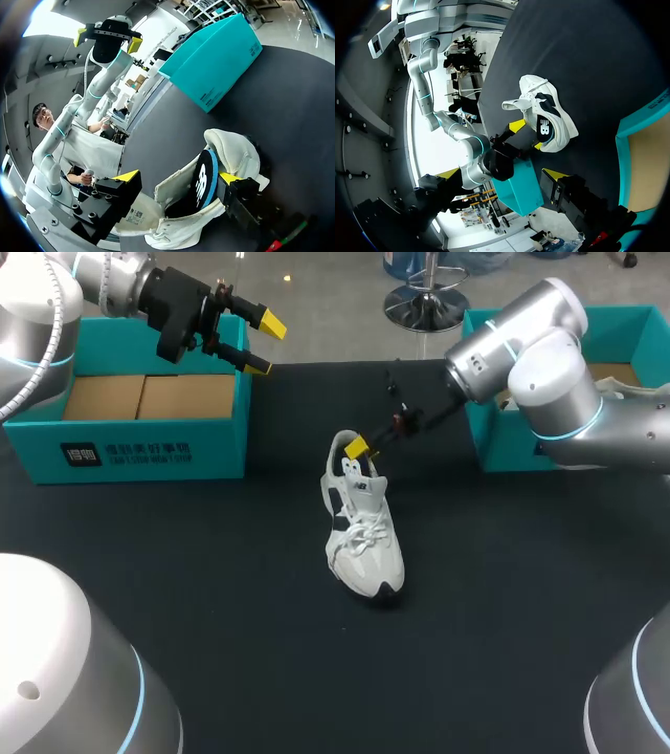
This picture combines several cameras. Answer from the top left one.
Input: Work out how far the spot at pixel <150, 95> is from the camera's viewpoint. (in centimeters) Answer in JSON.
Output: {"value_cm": 116.4}
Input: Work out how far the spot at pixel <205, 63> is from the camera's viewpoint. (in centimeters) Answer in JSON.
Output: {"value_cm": 22.7}
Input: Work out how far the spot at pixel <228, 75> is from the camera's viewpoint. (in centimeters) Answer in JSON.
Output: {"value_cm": 24.9}
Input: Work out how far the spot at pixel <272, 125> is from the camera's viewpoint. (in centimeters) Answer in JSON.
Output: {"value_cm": 13.8}
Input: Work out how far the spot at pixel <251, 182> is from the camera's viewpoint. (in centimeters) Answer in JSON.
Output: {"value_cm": 6.4}
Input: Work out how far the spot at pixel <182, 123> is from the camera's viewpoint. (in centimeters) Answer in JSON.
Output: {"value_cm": 38.1}
